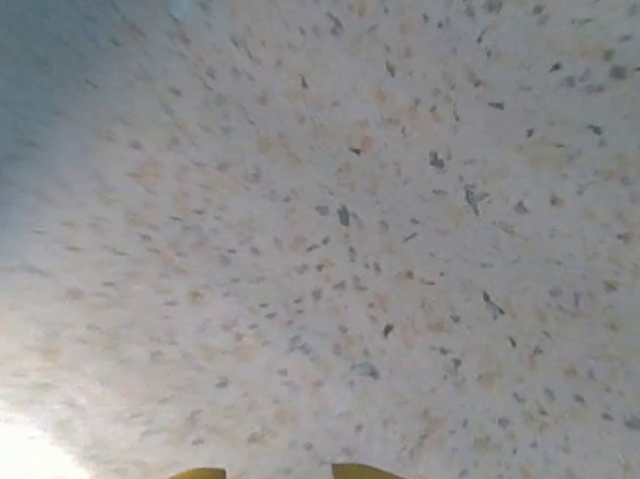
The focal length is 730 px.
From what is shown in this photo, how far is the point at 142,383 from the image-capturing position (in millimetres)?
217

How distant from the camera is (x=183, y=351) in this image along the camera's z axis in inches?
8.18

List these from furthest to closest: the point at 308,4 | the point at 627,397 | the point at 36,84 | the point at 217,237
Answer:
the point at 36,84 > the point at 217,237 > the point at 308,4 > the point at 627,397

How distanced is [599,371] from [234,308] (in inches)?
3.62

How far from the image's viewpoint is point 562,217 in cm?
15.7

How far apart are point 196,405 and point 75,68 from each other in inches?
4.17

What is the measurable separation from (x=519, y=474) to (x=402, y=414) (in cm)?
2.9

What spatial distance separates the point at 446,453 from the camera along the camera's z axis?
0.175m

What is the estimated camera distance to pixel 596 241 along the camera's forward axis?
0.506 feet

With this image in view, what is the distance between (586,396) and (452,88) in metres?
0.072

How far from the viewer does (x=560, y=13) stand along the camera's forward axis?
0.151 meters

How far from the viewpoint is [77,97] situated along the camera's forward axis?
0.701ft

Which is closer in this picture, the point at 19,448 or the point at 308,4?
the point at 308,4

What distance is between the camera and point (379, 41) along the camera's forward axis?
170mm

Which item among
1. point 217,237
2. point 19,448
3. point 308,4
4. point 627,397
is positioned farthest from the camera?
point 19,448

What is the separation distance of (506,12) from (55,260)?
0.153m

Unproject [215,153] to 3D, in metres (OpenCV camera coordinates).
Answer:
(-0.028, -0.023, 0.194)

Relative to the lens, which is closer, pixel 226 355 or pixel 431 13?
pixel 431 13

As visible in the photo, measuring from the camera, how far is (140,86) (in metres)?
0.202

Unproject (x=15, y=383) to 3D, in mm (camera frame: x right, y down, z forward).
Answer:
(-104, 49, 243)

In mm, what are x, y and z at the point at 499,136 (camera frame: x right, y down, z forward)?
(38, -22, 160)

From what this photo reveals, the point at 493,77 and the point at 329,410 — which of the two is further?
the point at 329,410
